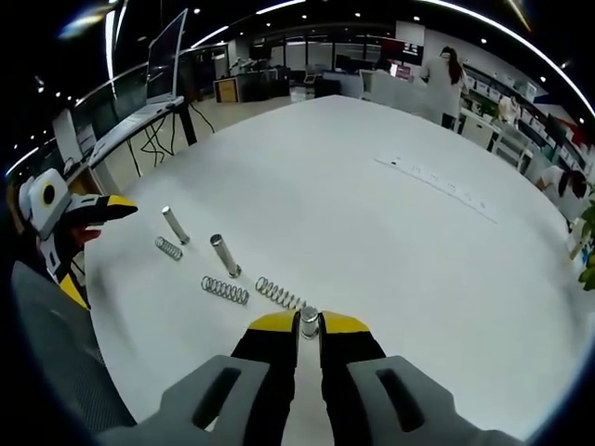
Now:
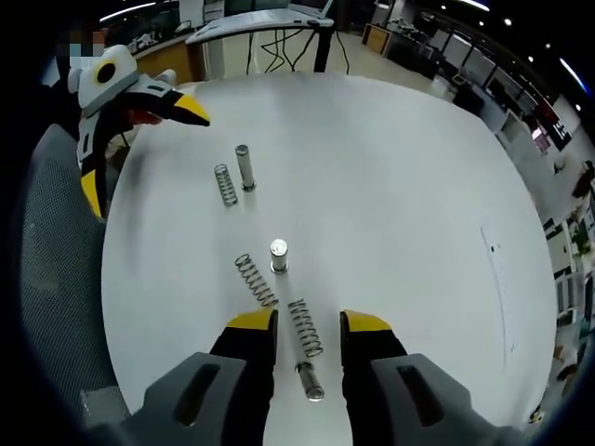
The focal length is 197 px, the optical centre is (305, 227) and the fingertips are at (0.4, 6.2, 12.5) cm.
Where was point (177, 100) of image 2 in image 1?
[107, 201]
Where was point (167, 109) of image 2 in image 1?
[103, 212]
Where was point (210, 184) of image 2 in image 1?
[158, 255]
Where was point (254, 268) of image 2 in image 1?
[219, 282]
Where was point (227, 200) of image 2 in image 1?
[175, 257]
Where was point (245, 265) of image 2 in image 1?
[212, 284]
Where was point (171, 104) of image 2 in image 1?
[105, 206]
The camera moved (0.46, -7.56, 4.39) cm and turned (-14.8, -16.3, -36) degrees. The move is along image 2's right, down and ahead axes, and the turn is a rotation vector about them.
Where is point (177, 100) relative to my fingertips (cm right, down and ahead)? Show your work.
Match in image 1: (107, 201)
Lens distortion: too large to triangulate
Depth ≈ 14.0 cm
Right of the camera ≈ -13.3 cm
Down from the camera ≈ -13.2 cm
Offset = (right, down, depth) - fingertips = (-13.3, -13.2, 14.0) - (0.4, 6.2, 12.5) = (-13.7, -19.4, 1.5) cm
Between the fingers? no
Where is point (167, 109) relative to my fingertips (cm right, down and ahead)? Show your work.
Match in image 1: (103, 212)
Lens distortion: too large to triangulate
Depth ≈ 13.9 cm
Right of the camera ≈ -14.3 cm
Down from the camera ≈ -12.3 cm
Offset = (right, down, depth) - fingertips = (-14.3, -12.3, 13.9) - (0.4, 6.2, 12.5) = (-14.7, -18.5, 1.4) cm
Between the fingers? no
